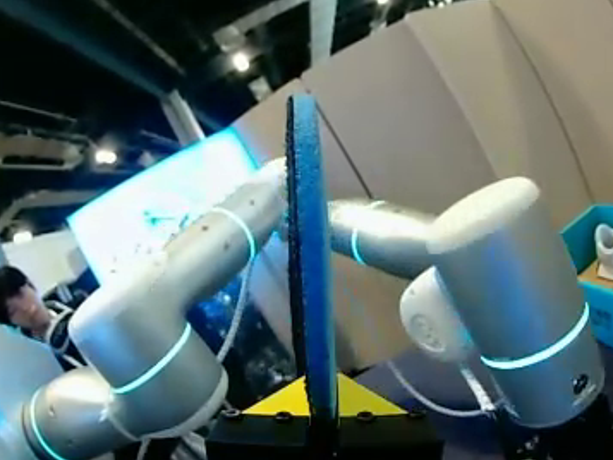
Q1. For the log: distance between the point at <407, 21> and the point at <52, 277>? Give it in meters. Answer in a sentence.
A1. The distance separating the point at <407, 21> and the point at <52, 277> is roughly 3.48 m.

Q2. Find the distance between the point at <469, 181> and the camera. Give it in meters. Answer in a sentence.
A2. The photo places the point at <469, 181> at a depth of 1.81 m.

Q3. Depth reading at the point at <407, 21>? Give it in meters. Tell me briefly.
A3. The point at <407, 21> is at a depth of 1.66 m.

